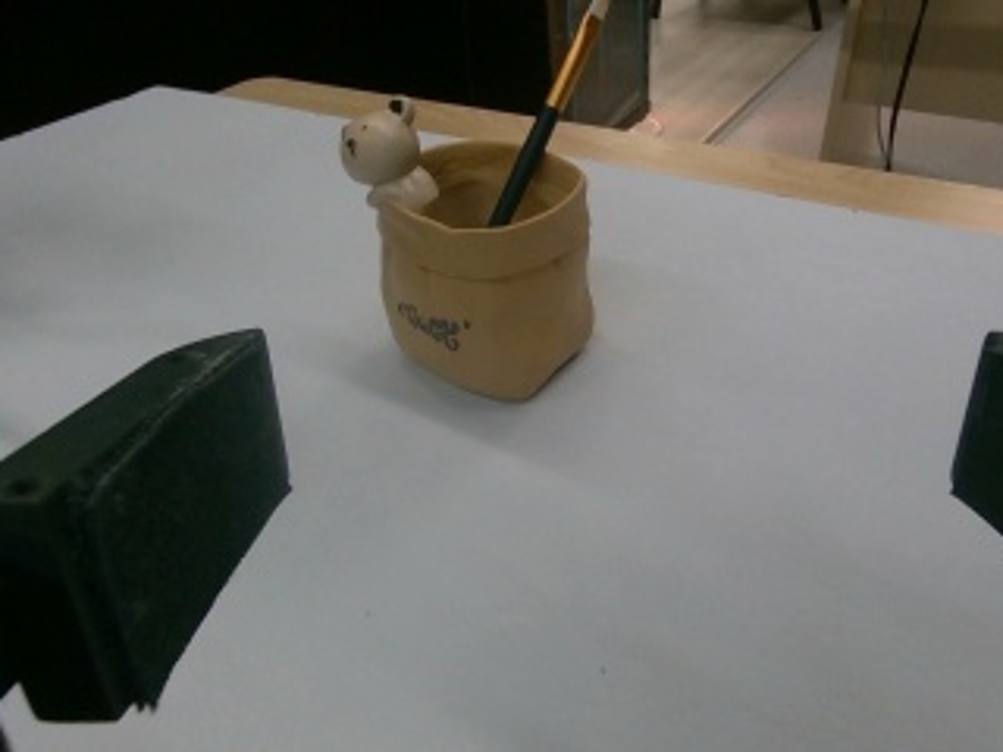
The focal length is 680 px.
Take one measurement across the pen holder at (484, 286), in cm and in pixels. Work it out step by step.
True size ≈ 10.1 cm
Edges: (480, 141), (489, 395)
Apparent size = √((489 - 480)² + (395 - 141)²) = 254 px
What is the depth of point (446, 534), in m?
0.222
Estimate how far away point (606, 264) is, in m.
0.343
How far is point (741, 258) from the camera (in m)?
0.341
